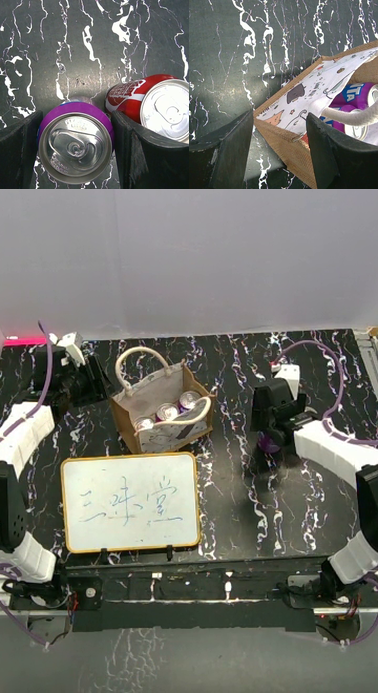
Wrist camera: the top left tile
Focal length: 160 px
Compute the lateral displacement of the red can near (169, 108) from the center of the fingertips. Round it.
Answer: Right by 0.07 m
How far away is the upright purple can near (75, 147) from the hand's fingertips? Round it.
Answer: 0.04 m
